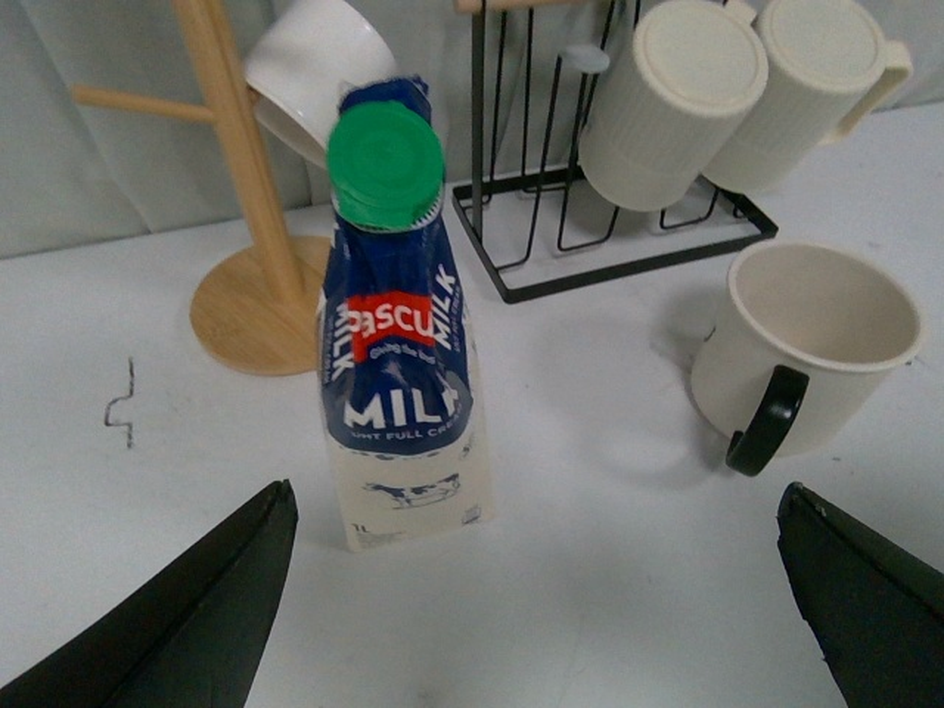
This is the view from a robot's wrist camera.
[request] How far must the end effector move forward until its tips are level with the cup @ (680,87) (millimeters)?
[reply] 248 mm forward.
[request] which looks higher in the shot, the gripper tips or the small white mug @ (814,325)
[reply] In the shot, the small white mug @ (814,325) appears higher than the gripper tips.
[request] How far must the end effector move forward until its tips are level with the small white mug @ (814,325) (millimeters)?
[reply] 232 mm forward.
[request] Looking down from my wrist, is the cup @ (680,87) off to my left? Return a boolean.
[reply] false
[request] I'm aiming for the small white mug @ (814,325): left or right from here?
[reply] Right, judging by the image.
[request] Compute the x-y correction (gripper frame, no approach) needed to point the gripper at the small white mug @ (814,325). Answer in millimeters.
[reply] You'd move 194 mm right and 83 mm down.
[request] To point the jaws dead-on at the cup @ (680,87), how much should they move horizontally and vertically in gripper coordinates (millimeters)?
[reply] It's 97 mm right and 42 mm up.
